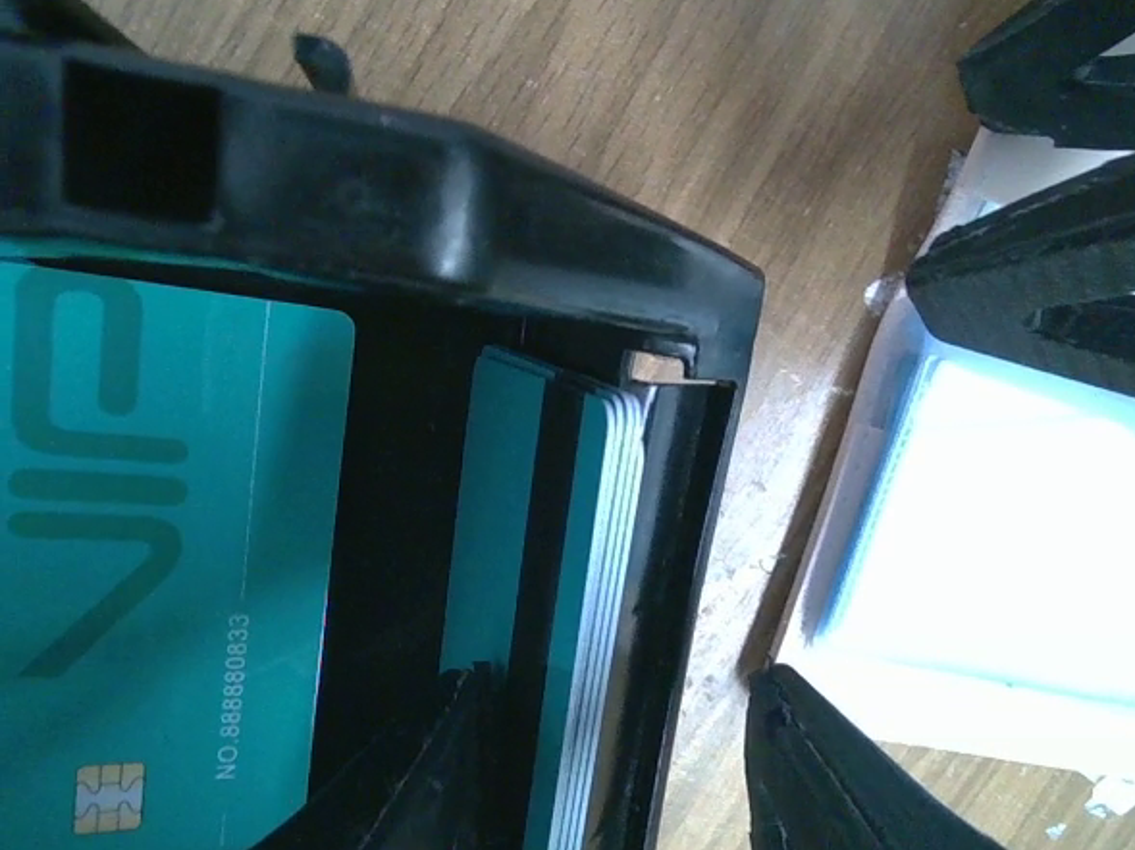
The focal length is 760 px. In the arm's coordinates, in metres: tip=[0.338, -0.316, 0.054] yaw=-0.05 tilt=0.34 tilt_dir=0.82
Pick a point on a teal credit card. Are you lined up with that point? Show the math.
Teal credit card: at (174, 419)
Going straight down, the gripper lands at: (619, 712)
Error right in the picture: about -0.054 m
Error up in the picture: about 0.036 m
Picture right, in the arm's axes = (cos(yaw), sin(yaw)) = (cos(-0.05), sin(-0.05)) = (0.999, -0.050)
Picture up, in the arm's axes = (-sin(yaw), cos(yaw)) = (0.050, 0.999)
Move = error right * picture right + error up * picture up = -0.054 * (0.999, -0.050) + 0.036 * (0.050, 0.999) = (-0.052, 0.039) m
Target = tip + move = (0.338, -0.316) + (-0.052, 0.039) = (0.286, -0.277) m
Length of the move = sqrt((-0.052)^2 + 0.039^2) = 0.065 m
Lined up (within 0.02 m)? 0.065 >= 0.02, so no
